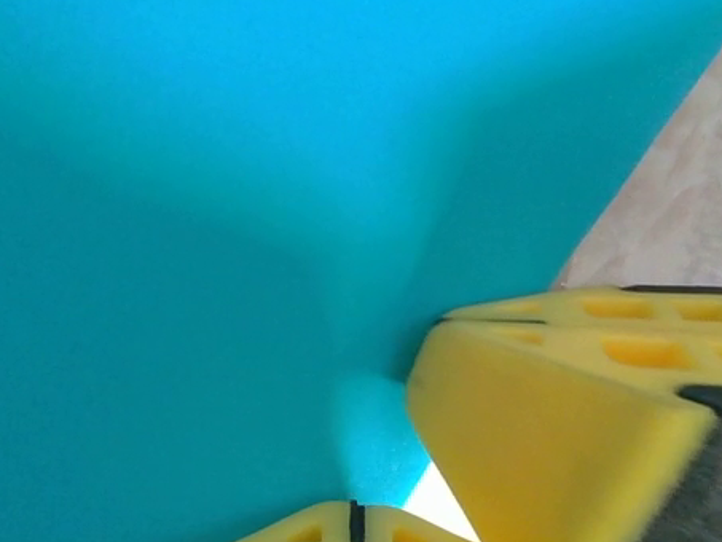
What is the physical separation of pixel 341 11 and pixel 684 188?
0.308 feet

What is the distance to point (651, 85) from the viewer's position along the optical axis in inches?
4.54

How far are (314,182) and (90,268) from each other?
0.092ft

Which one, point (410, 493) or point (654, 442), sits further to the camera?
point (410, 493)

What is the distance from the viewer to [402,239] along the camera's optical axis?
0.089 metres

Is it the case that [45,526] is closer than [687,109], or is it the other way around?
[45,526]

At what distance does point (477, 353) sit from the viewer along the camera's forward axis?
0.083 meters

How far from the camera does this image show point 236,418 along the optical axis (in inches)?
3.17

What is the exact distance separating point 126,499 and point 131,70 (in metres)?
0.049

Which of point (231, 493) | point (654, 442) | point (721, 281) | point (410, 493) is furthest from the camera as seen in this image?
point (721, 281)

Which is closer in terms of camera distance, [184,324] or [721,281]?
[184,324]

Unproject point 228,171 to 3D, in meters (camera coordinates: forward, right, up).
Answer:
(0.071, -0.015, 0.011)

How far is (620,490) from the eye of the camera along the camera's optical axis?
0.065 m

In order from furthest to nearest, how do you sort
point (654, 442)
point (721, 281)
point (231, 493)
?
point (721, 281) > point (231, 493) > point (654, 442)

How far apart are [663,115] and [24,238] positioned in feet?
0.365

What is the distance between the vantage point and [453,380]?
86 millimetres

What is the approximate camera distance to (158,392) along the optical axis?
0.073 m

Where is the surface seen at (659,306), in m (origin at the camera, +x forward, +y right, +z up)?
(0.096, 0.046, -0.006)

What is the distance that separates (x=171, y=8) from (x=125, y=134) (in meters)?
0.013

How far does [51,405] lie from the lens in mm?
66

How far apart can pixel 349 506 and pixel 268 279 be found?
35mm

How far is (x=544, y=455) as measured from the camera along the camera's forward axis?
0.238 ft

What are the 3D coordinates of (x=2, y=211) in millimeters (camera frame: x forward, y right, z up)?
(59, -34, 6)
